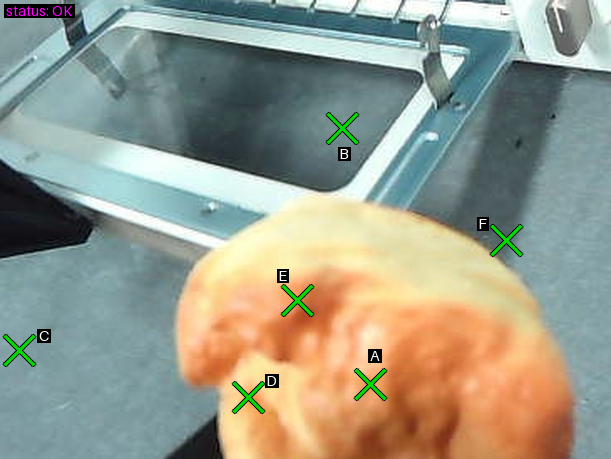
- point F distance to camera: 35.5 cm.
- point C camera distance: 45.4 cm.
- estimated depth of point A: 7.5 cm.
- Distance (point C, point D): 40.9 cm.
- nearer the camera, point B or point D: Point D.
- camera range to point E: 7.9 cm.
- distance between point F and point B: 12.1 cm.
